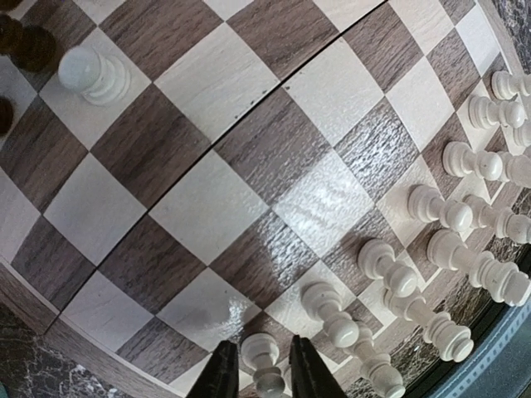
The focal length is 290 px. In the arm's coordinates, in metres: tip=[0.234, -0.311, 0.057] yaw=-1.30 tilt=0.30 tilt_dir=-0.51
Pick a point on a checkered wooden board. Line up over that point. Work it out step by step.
Checkered wooden board: at (170, 215)
Spot straight below the gripper: (256, 324)
Error right in the picture ≈ -0.028 m
Error up in the picture ≈ 0.049 m
Picture right, in the arm's axes = (cos(yaw), sin(yaw)) = (cos(-1.30), sin(-1.30)) = (0.267, -0.964)
Picture up, in the arm's axes = (-sin(yaw), cos(yaw)) = (0.964, 0.267)
Move = error right × picture right + error up × picture up = -0.028 × (0.267, -0.964) + 0.049 × (0.964, 0.267) = (0.040, 0.040) m
New position = tip + move = (0.234, -0.311) + (0.040, 0.040) = (0.274, -0.271) m
Length of the move = √(0.040² + 0.040²) = 0.057 m
Lined up to begin with (within 0.02 m)? 0.057 ≥ 0.02, so no
